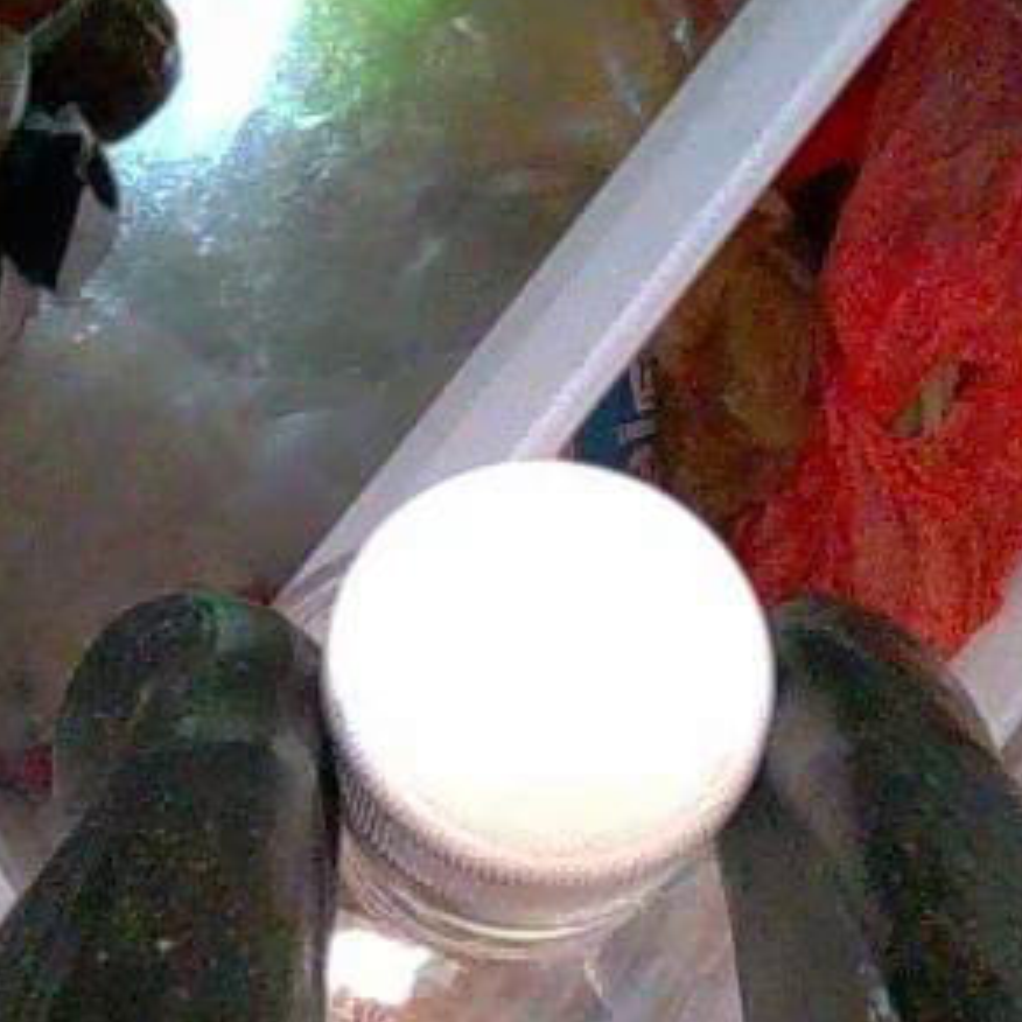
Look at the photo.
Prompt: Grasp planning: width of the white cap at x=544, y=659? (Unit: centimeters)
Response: Side to side, the width of the white cap at x=544, y=659 is about 2.8 cm.

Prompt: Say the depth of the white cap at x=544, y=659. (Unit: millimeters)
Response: The estimated depth of the white cap at x=544, y=659 from the camera is 88 mm.

